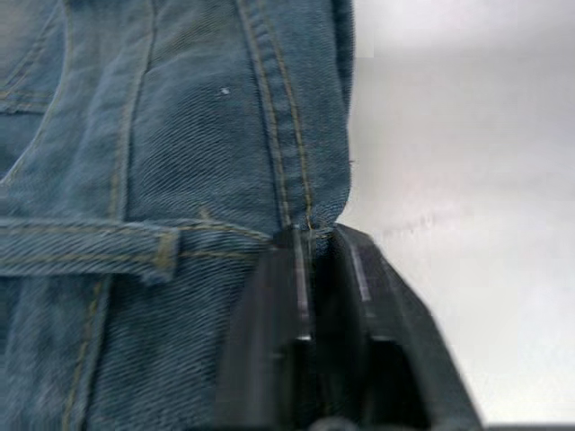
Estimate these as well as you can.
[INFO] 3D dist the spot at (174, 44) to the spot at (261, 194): 73 mm
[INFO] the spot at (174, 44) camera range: 132 mm
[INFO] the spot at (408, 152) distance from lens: 129 mm
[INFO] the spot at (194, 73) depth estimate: 119 mm
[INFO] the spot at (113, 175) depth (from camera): 103 mm
